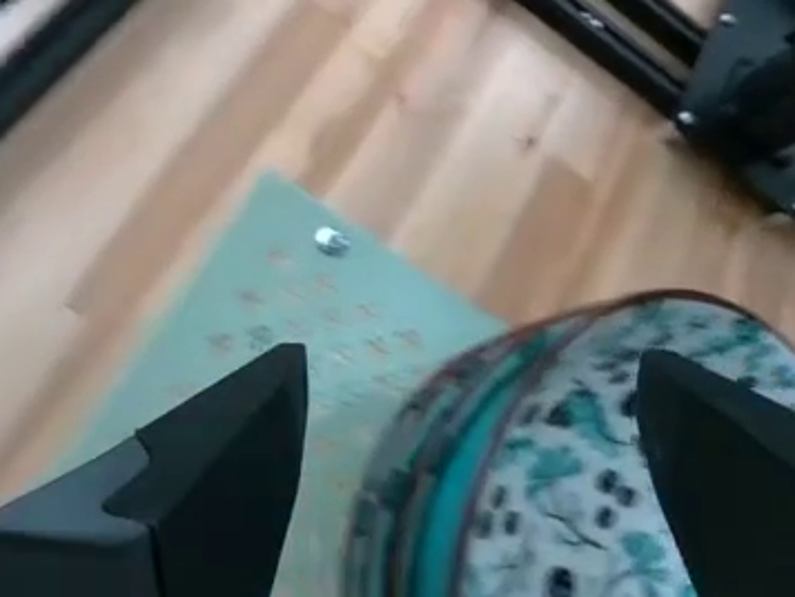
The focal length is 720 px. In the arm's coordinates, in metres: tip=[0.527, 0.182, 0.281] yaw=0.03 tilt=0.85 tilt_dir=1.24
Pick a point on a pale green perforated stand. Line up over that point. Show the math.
Pale green perforated stand: at (384, 324)
Where the gripper would land: (313, 481)
Gap right in the image ≈ 0.018 m
Gap up in the image ≈ 0.047 m
Image right, in the arm's axes = (cos(yaw), sin(yaw)) = (cos(0.03), sin(0.03)) = (1.000, 0.030)
Image up, in the arm's axes = (-sin(yaw), cos(yaw)) = (-0.030, 1.000)
Move = gap right × image right + gap up × image up = 0.018 × (1.000, 0.030) + 0.047 × (-0.030, 1.000) = (0.017, 0.048) m
Goal = tip + move = (0.527, 0.182) + (0.017, 0.048) = (0.544, 0.230) m
Distance to move = √(0.017² + 0.048²) = 0.051 m
Lined up already (within 0.02 m)? 0.051 ≥ 0.02, so no
